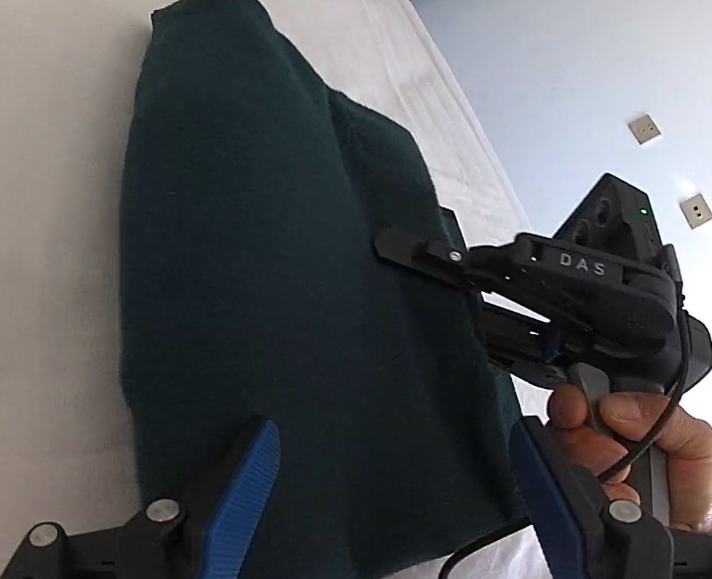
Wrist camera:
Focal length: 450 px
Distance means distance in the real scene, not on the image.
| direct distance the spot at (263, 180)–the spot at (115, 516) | 114 mm |
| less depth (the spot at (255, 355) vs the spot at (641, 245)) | The spot at (255, 355) |
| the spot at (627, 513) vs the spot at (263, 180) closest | The spot at (627, 513) |
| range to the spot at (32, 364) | 102 mm |
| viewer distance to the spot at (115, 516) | 101 mm |
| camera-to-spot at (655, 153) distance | 1001 mm |
